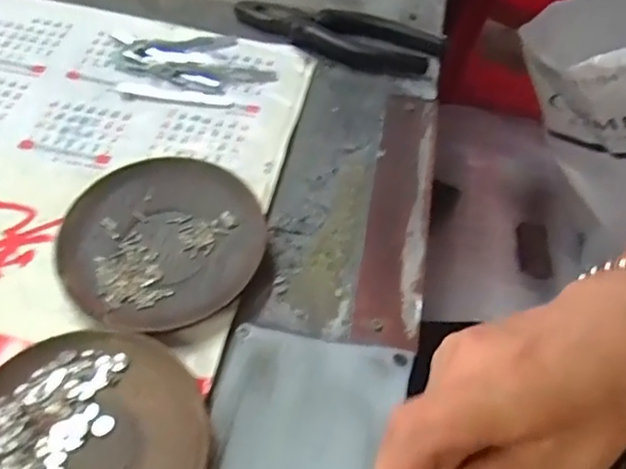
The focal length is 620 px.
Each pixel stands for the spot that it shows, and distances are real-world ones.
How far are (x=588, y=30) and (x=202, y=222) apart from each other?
0.73 m

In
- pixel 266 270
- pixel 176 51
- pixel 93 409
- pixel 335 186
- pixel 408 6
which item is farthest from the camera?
pixel 408 6

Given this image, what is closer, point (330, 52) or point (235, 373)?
point (235, 373)

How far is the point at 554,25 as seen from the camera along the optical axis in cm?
84.8

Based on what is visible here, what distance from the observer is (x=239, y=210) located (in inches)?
14.65

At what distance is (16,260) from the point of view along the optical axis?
35.8cm

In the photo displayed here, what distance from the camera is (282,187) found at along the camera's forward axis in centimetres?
39.8

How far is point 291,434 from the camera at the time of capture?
0.30 meters

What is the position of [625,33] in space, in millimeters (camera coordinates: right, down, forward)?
(450, -290, 886)

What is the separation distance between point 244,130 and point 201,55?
3.37 inches

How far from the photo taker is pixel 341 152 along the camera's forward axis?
421mm

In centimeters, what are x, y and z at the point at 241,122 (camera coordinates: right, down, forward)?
(-5.0, -7.8, 42.8)

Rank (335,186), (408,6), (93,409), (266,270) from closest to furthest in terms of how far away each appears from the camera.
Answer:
1. (93,409)
2. (266,270)
3. (335,186)
4. (408,6)

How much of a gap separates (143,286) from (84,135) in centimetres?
13.7

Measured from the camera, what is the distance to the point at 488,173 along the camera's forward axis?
113.5cm

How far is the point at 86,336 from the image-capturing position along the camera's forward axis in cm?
31.8

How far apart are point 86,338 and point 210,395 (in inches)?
2.76

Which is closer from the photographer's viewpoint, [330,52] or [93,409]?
[93,409]

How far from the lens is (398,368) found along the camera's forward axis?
322 millimetres

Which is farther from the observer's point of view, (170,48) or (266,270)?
(170,48)

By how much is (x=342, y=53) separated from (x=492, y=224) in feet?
2.33

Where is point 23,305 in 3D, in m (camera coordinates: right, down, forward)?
(-0.159, 0.039, 0.339)

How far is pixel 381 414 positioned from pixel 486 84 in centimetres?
115.2
